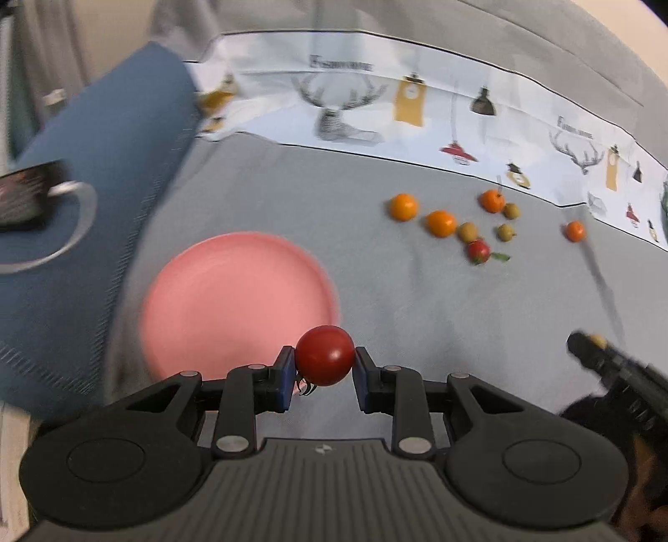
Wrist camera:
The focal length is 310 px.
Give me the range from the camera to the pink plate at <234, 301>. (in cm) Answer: It's 32 cm away.
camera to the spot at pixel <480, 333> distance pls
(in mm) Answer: Maybe 340 mm.
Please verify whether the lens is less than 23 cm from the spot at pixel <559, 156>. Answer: Nope.
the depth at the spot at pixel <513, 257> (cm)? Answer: It's about 41 cm away.
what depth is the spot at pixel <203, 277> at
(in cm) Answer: Its depth is about 33 cm.
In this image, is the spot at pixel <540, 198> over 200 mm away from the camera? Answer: Yep.
